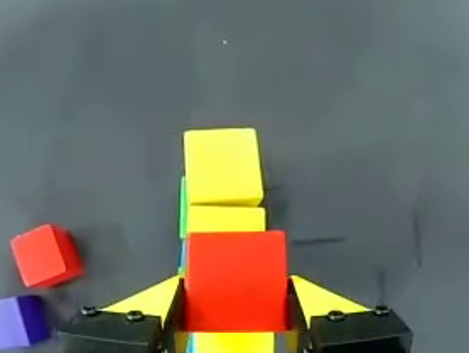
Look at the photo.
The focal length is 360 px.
Prompt: What's the red cube at (235,272)'s width?
Response: Approximately 3.0 centimetres.

Prompt: Please estimate how far the red cube at (235,272) lies from the purple cube at (14,320).
Response: Approximately 15.4 centimetres.

Prompt: Depth of the purple cube at (14,320) from the viewer?
Response: Approximately 15.6 centimetres.

Prompt: nearer the camera? the red cube at (235,272) or the placed yellow cube at (201,218)
Response: The red cube.

